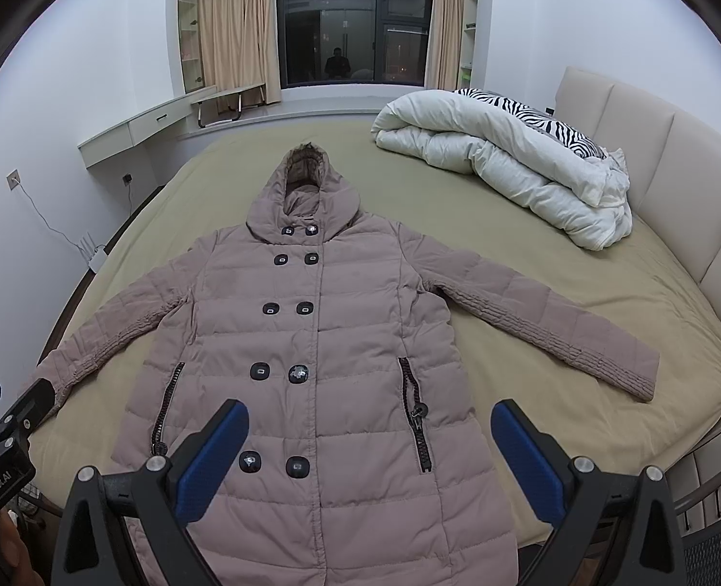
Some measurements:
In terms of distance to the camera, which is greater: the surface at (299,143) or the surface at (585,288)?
surface at (299,143)
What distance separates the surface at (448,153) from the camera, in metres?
0.999
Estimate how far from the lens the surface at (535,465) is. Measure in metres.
0.070
